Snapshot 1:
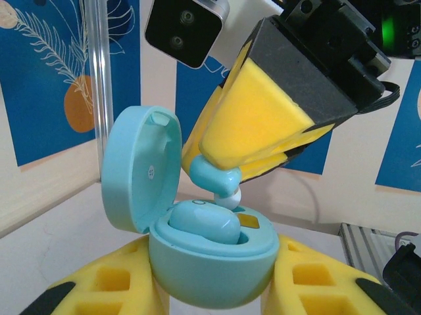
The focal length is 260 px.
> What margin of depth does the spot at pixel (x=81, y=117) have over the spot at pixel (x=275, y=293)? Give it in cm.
Just about 66.9 cm.
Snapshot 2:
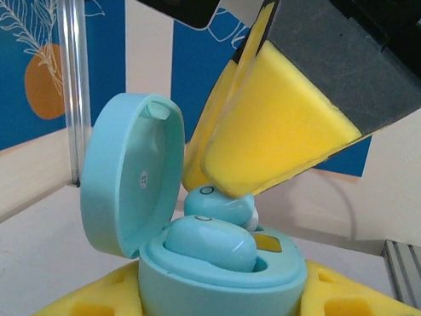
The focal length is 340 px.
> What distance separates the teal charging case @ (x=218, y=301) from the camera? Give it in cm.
It's about 6.5 cm away.
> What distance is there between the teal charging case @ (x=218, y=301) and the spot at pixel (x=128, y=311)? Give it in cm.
Close to 1.9 cm.
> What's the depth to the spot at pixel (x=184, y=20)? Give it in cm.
Estimated at 15.5 cm.
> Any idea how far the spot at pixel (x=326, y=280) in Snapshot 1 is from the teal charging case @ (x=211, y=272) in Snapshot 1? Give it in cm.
About 3.3 cm, straight-line.
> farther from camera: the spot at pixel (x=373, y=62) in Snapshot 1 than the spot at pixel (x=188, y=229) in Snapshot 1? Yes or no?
yes
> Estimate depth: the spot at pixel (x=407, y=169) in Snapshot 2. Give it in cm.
62.0 cm, roughly.
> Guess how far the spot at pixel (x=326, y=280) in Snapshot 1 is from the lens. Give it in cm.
7.2 cm or so.
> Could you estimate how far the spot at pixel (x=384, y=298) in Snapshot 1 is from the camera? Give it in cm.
The spot at pixel (x=384, y=298) in Snapshot 1 sits about 6.1 cm away.
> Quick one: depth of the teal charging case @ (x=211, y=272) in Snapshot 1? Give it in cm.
About 6.9 cm.
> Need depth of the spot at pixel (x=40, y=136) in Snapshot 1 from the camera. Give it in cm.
Roughly 61.6 cm from the viewpoint.
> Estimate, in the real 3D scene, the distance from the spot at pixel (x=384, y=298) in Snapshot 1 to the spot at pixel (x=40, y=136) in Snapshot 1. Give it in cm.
Looks like 72.1 cm.
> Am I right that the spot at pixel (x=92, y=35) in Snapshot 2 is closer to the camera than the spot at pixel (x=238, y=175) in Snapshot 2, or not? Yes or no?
no
